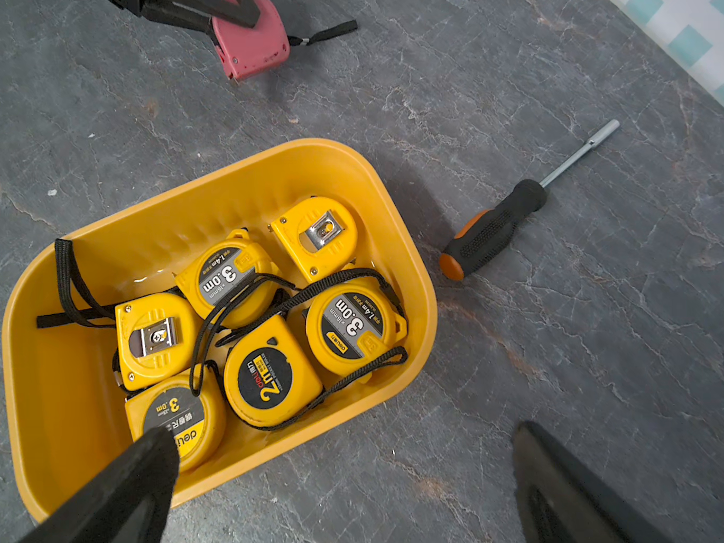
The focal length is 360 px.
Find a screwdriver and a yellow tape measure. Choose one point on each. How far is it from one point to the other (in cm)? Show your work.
Screwdriver: at (483, 239), depth: about 25.2 cm
Yellow tape measure: at (159, 322), depth: about 24.3 cm
Offset across the image: about 23.2 cm
Depth offset = 25.2 - 24.3 = 0.9 cm
Total distance = sqrt(offset across the image^2 + depth offset^2) = sqrt(23.2^2 + 0.9^2) = 23.2 cm
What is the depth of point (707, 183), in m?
0.291
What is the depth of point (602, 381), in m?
0.249
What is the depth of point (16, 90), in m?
0.349
